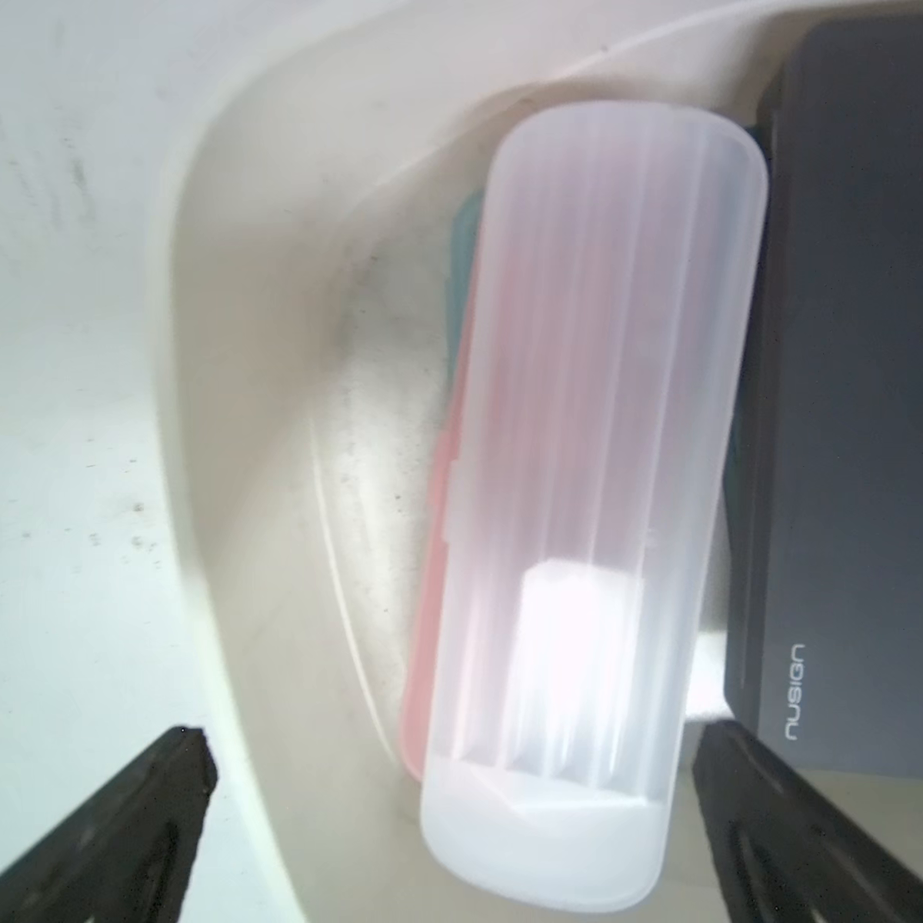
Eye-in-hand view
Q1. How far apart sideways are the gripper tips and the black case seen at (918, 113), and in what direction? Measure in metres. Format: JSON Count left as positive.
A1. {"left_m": -0.120}

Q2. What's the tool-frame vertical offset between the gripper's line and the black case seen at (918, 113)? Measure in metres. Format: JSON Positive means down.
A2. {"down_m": -0.102}

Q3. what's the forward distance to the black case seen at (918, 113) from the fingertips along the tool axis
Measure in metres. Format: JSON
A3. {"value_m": 0.095}

